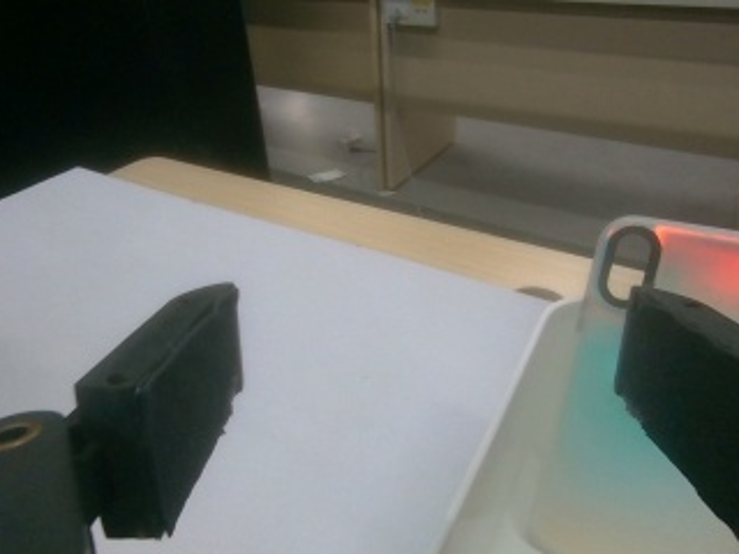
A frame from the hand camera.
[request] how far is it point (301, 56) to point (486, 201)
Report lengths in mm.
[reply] That's roughly 842 mm.
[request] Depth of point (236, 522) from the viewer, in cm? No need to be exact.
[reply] Its depth is about 24 cm.
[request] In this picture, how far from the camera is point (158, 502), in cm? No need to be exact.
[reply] Its depth is about 7 cm.
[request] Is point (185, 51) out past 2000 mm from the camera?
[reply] No.
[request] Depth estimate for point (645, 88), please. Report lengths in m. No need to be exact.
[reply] About 1.33 m.
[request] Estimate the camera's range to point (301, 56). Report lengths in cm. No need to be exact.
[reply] I'd estimate 179 cm.
